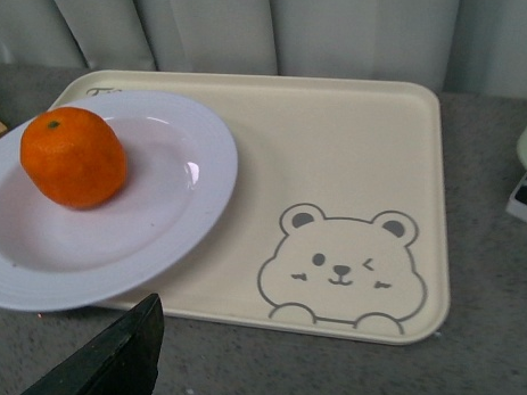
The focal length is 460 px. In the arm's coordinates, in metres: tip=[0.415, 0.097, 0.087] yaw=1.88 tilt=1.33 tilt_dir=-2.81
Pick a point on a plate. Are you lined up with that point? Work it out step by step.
Plate: pixel (19, 251)
Where the gripper would land if lowered vertically: below the image
Error right in the image ≈ -0.229 m
Error up in the image ≈ 0.157 m
Image right, in the arm's axes = (cos(yaw), sin(yaw)) = (cos(1.88), sin(1.88)) = (-0.304, 0.953)
Image up, in the arm's axes = (-sin(yaw), cos(yaw)) = (-0.953, -0.304)
Move = error right * image right + error up * image up = -0.229 * (-0.304, 0.953) + 0.157 * (-0.953, -0.304) = (-0.080, -0.266) m
Goal = tip + move = (0.415, 0.097) + (-0.080, -0.266) = (0.335, -0.169) m
Distance to move = sqrt((-0.080)^2 + (-0.266)^2) = 0.278 m
Lined up (within 0.02 m)? 0.278 >= 0.02, so no
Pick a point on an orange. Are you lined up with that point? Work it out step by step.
Orange: pixel (72, 153)
Where the gripper would land if lowered vertically: below the image
Error right in the image ≈ -0.182 m
Error up in the image ≈ 0.201 m
Image right, in the arm's axes = (cos(yaw), sin(yaw)) = (cos(1.88), sin(1.88)) = (-0.304, 0.953)
Image up, in the arm's axes = (-sin(yaw), cos(yaw)) = (-0.953, -0.304)
Move = error right * image right + error up * image up = -0.182 * (-0.304, 0.953) + 0.201 * (-0.953, -0.304) = (-0.136, -0.235) m
Goal = tip + move = (0.415, 0.097) + (-0.136, -0.235) = (0.279, -0.138) m
Distance to move = sqrt((-0.136)^2 + (-0.235)^2) = 0.272 m
Lined up (within 0.02 m)? 0.272 >= 0.02, so no
